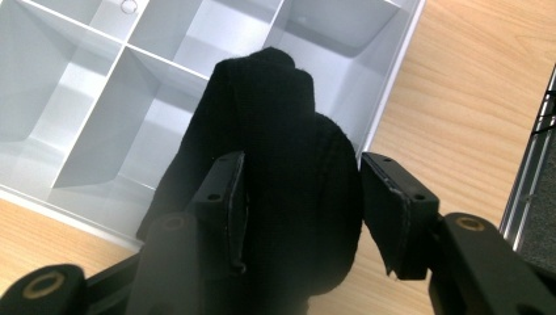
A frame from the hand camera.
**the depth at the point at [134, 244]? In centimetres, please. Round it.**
11

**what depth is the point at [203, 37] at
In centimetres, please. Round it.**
20

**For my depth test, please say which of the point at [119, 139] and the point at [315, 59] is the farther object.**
point at [315, 59]

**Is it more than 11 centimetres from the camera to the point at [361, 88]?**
yes

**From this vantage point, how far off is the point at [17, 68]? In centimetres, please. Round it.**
16

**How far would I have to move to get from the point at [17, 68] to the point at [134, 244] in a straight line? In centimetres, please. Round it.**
13

